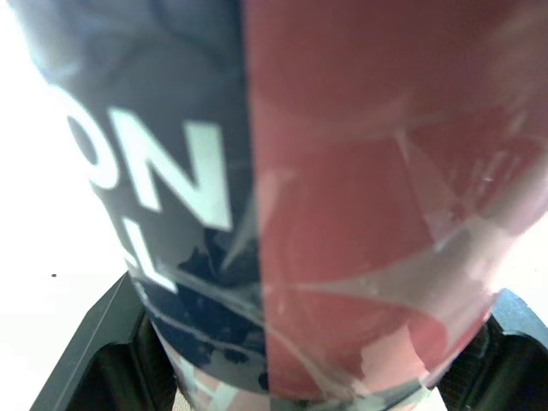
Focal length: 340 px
distance point (467,245) and point (51,59)
A. 8 centimeters
B. 6 centimeters
C. 4 centimeters
D. 12 centimeters
B
Please tell me whether point (177,384) or point (467,245) is farther from the camera.
A. point (177,384)
B. point (467,245)
A
Determine whether point (74,378) is located at a distance greater than 2.4 centimeters from the camera.
A. No
B. Yes
B
What's the camera depth reading for point (134,342)?
A. 6 centimeters
B. 2 centimeters
C. 3 centimeters
A
Based on this photo, what's the distance between point (514,19) and point (74,378)?
A. 16 centimeters
B. 11 centimeters
C. 22 centimeters
D. 8 centimeters
D
What distance is point (324,75) from the camera at?
A. 3 centimeters
B. 7 centimeters
A
